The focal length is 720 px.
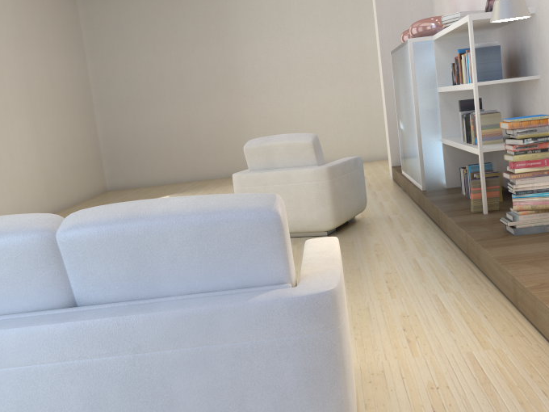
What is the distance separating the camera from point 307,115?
480 inches

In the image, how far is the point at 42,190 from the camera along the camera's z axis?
9.79 meters

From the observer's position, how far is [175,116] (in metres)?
12.3

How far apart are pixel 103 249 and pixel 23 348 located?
0.34 meters

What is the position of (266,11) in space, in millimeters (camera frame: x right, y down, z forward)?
(-137, -3236, 11992)

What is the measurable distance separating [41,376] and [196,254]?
54 centimetres

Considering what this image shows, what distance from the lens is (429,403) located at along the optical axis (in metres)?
2.48

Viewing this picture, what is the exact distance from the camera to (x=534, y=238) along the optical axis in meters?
4.07

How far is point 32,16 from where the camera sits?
10.2 m

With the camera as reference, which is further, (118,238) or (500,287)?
(500,287)

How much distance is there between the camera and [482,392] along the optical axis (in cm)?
251

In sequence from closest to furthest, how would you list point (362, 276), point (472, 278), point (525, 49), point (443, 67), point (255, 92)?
1. point (472, 278)
2. point (362, 276)
3. point (525, 49)
4. point (443, 67)
5. point (255, 92)

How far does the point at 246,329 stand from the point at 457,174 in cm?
497

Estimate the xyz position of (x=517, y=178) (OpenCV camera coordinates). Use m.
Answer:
(1.44, -0.16, 4.17)

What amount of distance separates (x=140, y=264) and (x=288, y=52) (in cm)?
1039

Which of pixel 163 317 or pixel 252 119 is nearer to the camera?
pixel 163 317

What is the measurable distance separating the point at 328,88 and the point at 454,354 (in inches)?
376

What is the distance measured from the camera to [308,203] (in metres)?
5.76

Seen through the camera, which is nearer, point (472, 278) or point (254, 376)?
point (254, 376)

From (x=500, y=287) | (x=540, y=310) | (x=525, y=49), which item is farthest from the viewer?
(x=525, y=49)

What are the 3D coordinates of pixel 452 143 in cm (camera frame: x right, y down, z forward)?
(151, -53, 600)

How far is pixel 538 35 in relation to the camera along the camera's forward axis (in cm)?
479

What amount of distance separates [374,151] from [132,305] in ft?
34.2
